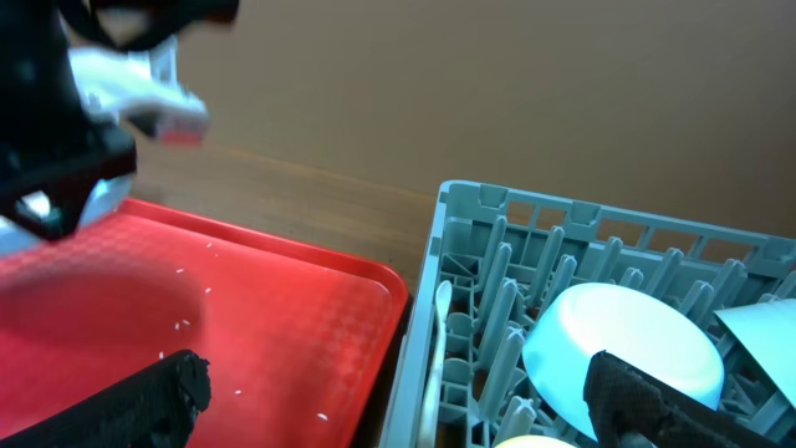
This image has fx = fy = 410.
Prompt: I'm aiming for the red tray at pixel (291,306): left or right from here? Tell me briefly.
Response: Going by the photo, left.

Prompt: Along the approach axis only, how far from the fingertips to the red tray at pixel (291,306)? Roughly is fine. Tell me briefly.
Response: 230 mm ahead.

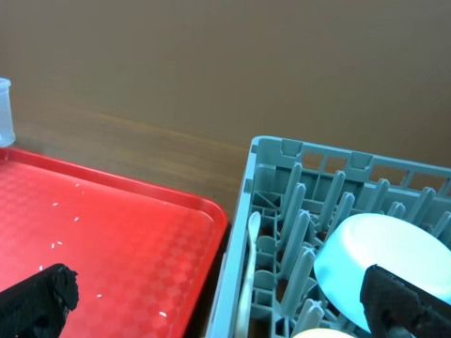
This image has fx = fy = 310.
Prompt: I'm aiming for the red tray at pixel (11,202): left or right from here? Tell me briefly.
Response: Going by the photo, left.

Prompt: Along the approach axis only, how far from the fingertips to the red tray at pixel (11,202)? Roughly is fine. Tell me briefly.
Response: 259 mm ahead.

